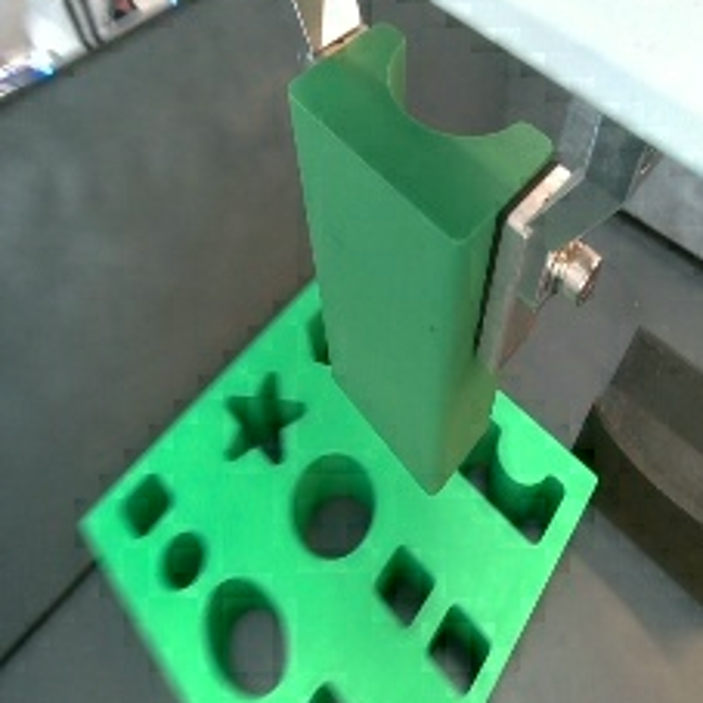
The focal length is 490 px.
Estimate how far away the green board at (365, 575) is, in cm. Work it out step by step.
Physical size ≈ 24.0 cm
Opposite edges: (147, 452), (509, 656)
Size in pixels = √((509 − 147)² + (656 − 452)²) = 416 px
Distance from the camera = focal length × physical size ÷ size in pixels = 490 × 24.0 ÷ 416 = 28.3 cm
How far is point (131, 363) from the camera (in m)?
0.339
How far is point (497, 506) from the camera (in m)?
0.337
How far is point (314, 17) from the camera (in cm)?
13.9
